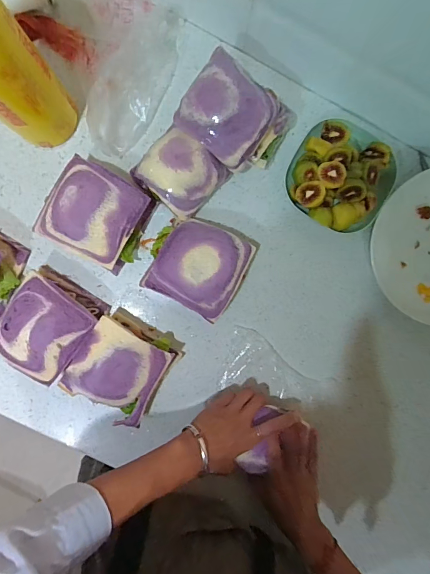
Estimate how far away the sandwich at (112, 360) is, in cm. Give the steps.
Edge pixels: (172, 334), (118, 424)
True size ≈ 14.3 cm
Apparent size = √((172 − 118)² + (424 − 334)²) = 105 px
Focal length ≈ 360 px
Distance from the camera = focal length × true size / apparent size = 360 × 14.3 / 105 = 49.0 cm
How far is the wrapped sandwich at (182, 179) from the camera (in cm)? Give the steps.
Edge pixels: (152, 144), (210, 198)
True size ≈ 10.7 cm
Apparent size = √((210 − 152)² + (198 − 144)²) = 79 px
Distance from the camera = focal length × true size / apparent size = 360 × 10.7 / 79 = 48.8 cm
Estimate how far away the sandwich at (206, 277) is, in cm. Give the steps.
Edge pixels: (224, 226), (182, 305)
True size ≈ 12.3 cm
Apparent size = √((224 − 182)² + (305 − 226)²) = 89 px
Distance from the camera = focal length × true size / apparent size = 360 × 12.3 / 89 = 49.8 cm
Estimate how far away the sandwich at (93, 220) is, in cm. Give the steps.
Edge pixels: (119, 169), (73, 251)
True size ≈ 12.7 cm
Apparent size = √((119 − 73)² + (251 − 169)²) = 94 px
Distance from the camera = focal length × true size / apparent size = 360 × 12.7 / 94 = 48.6 cm
